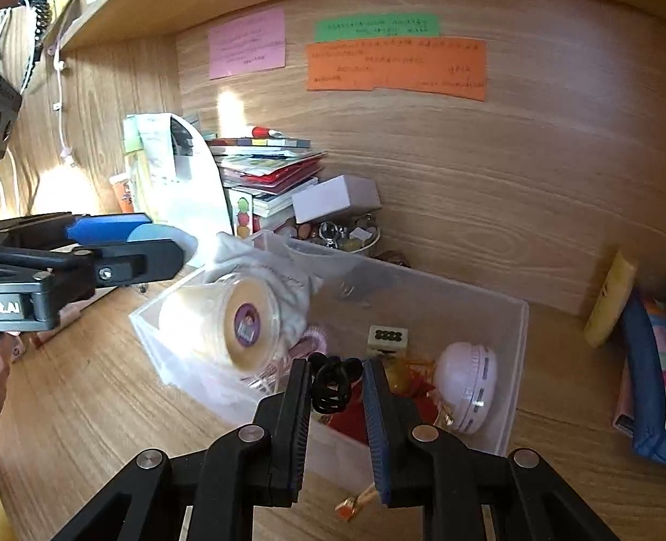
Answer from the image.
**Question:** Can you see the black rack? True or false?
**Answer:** false

**Question:** Say whether the desk seen at (113,405) sits closer to the lens than the surface at (64,230) does. True or false?
**Answer:** false

**Question:** What distance separates the surface at (522,82) from the surface at (515,80) in cm? Tell me briefly.
**Answer:** roughly 0.7 centimeters

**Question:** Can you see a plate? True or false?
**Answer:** false

